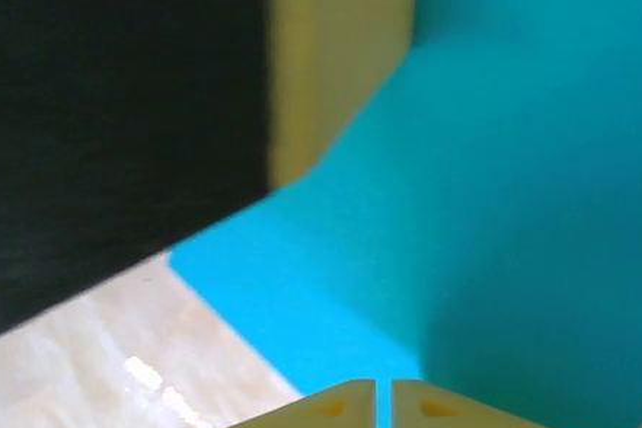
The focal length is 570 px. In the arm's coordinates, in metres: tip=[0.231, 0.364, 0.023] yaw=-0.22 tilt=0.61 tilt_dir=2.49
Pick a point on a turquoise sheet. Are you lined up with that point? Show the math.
Turquoise sheet: pixel (596, 168)
Going straight down, the gripper lands at: (422, 372)
Offset right in the image ≈ 0.027 m
Offset up in the image ≈ 0.040 m
Image right, in the arm's axes = (cos(yaw), sin(yaw)) = (cos(-0.22), sin(-0.22)) = (0.976, -0.218)
Image up, in the arm's axes = (-sin(yaw), cos(yaw)) = (0.218, 0.976)
Move = offset right × image right + offset up × image up = 0.027 × (0.976, -0.218) + 0.040 × (0.218, 0.976) = (0.035, 0.033) m
Target = tip + move = (0.231, 0.364) + (0.035, 0.033) = (0.266, 0.397) m
Length of the move = √(0.035² + 0.033²) = 0.048 m
Lined up (within 0.02 m)? 0.048 ≥ 0.02, so no
